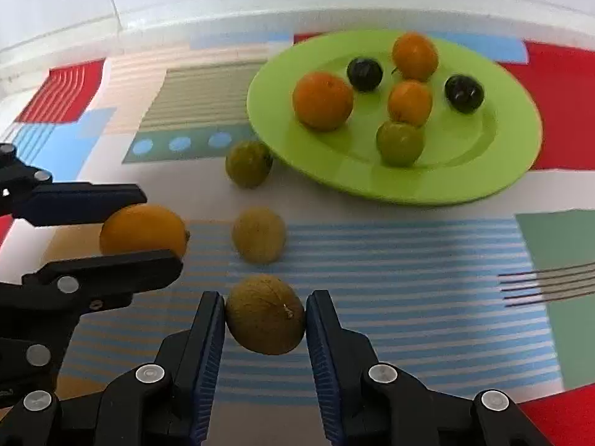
To put the green fruit seen at (398,141) dead centre, is aiming the camera a bit more to the right the correct fix?
Yes
In pixel coordinates with the origin at the top-left and y increasing downward, which has the smaller y value: the brownish-yellow fruit seen at (257,231) or the green fruit seen at (398,141)?
The green fruit
If the yellow fruit seen at (141,227) and the green fruit seen at (398,141) were swept leftward together in the camera's view, which of the green fruit seen at (398,141) or the yellow fruit seen at (141,227) would be at the back, liable to be bumped from behind?
The green fruit
